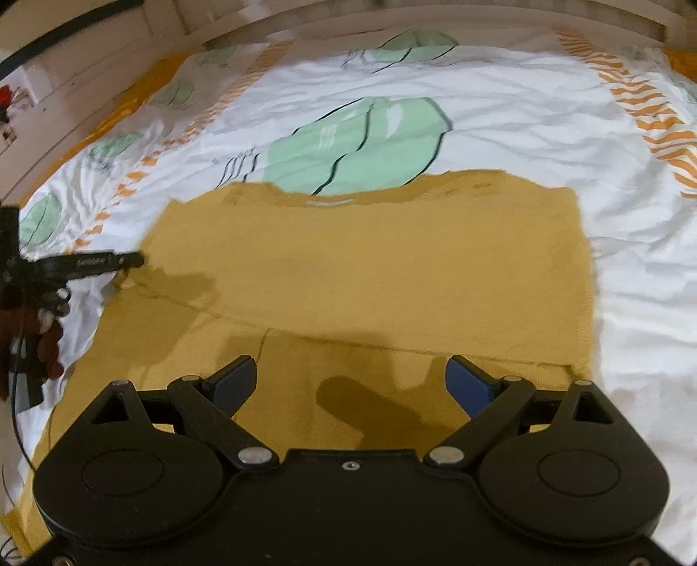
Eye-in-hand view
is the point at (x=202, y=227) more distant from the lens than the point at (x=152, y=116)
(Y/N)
N
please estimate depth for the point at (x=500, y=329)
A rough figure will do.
16cm
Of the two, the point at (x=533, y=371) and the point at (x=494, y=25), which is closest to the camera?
the point at (x=533, y=371)
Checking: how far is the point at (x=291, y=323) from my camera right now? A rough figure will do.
20cm
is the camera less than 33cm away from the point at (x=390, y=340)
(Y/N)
Y
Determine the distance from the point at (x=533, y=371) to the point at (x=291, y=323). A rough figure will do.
14cm
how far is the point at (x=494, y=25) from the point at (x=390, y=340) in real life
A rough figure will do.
92cm
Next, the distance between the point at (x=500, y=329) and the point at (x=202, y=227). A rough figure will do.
28cm
